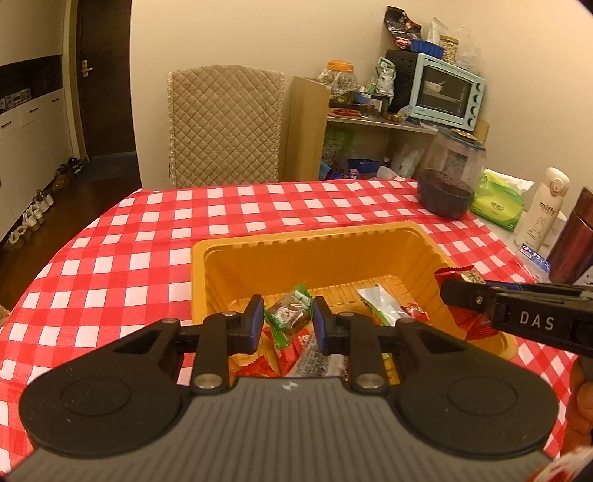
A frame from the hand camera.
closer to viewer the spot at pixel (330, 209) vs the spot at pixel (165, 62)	the spot at pixel (330, 209)
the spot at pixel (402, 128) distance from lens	37.1 inches
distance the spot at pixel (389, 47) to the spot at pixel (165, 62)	41.2 inches
